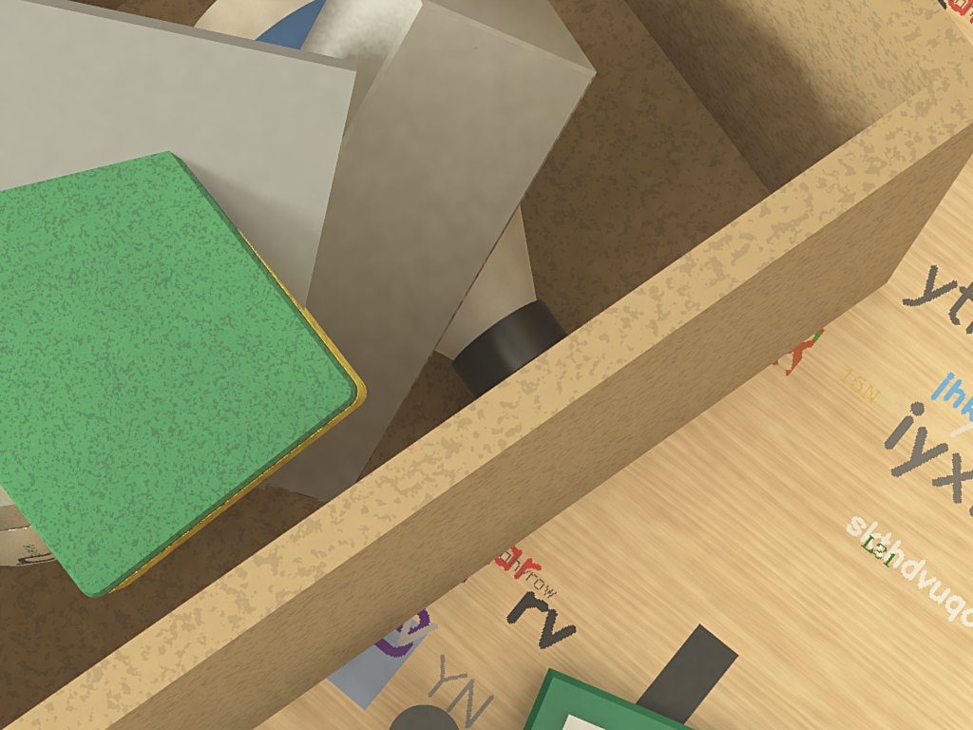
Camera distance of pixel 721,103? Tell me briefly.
About 64.8 cm from the camera.

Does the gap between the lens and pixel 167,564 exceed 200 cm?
no

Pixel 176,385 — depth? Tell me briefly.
About 49.7 cm.

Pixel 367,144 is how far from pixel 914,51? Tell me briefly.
About 12.5 cm.

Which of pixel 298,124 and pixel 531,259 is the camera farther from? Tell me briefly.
Pixel 531,259.

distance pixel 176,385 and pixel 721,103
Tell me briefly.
roughly 21.2 cm

